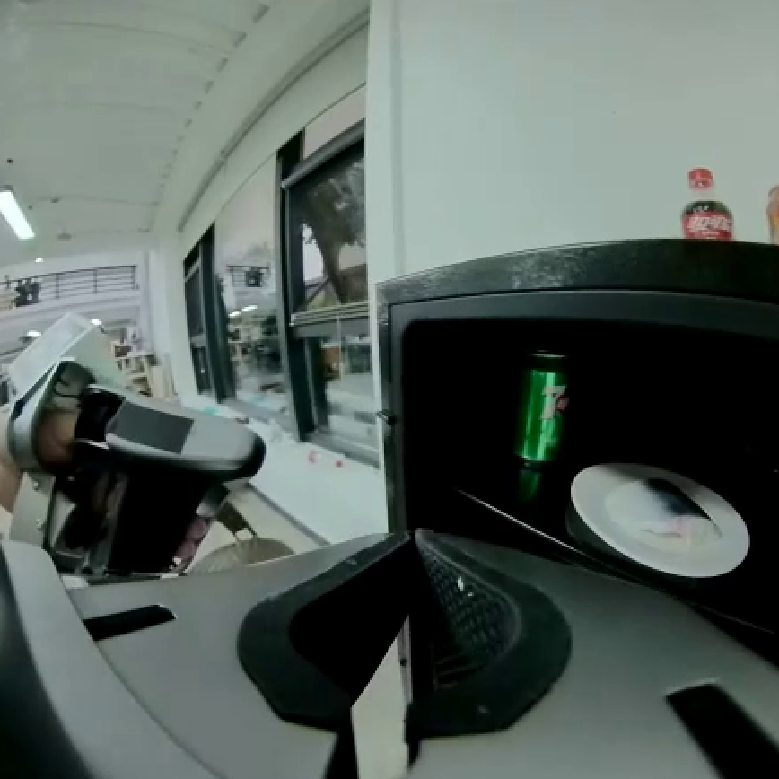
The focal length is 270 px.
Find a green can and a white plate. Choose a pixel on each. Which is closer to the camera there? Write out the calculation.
Green can: at (546, 379), depth ~ 24.2 cm
White plate: at (648, 514), depth ~ 15.1 cm
Comparison: 15.1 < 24.2
Closer to the camera: white plate
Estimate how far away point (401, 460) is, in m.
0.217
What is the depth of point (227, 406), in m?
2.266
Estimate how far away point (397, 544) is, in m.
0.094
